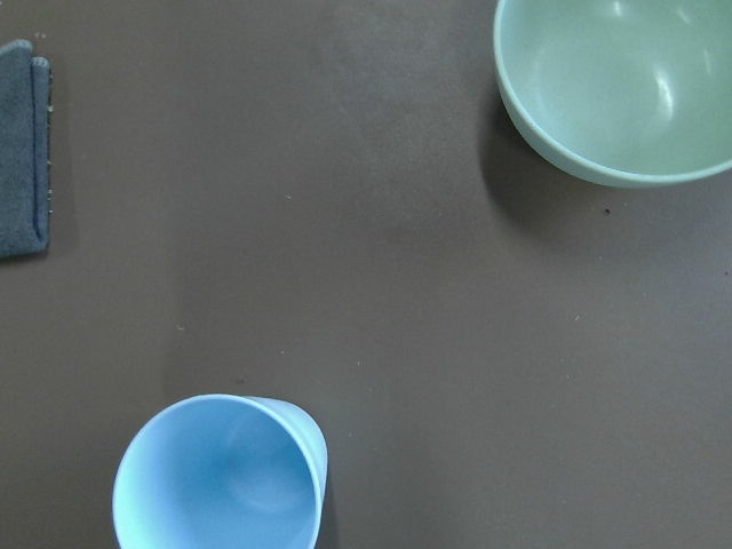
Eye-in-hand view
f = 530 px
### How far is it from the surface at (412, 460) over to the surface at (158, 292), in inches? Leave out the unit.
6.4

### Camera distance of the surface at (577, 137), in inches? Leave out the unit.
11.0

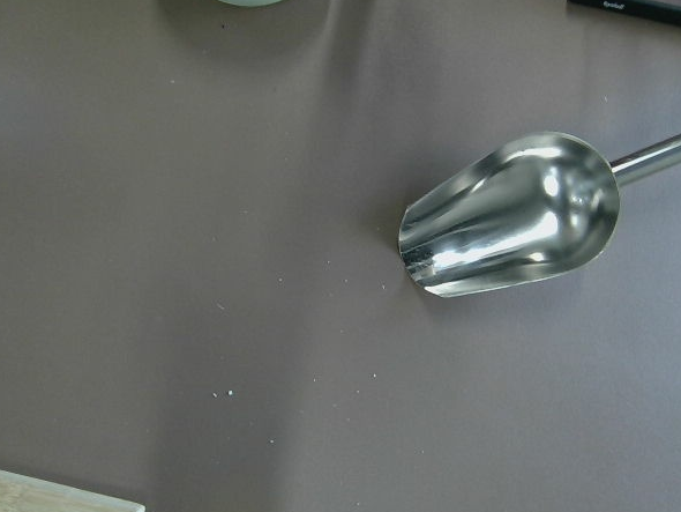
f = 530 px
### How far is it from the surface at (528, 64) over to the surface at (184, 483), in inches? Leave out the unit.
15.8

### Camera distance of the surface at (361, 287), in inches? Leave out the unit.
15.4

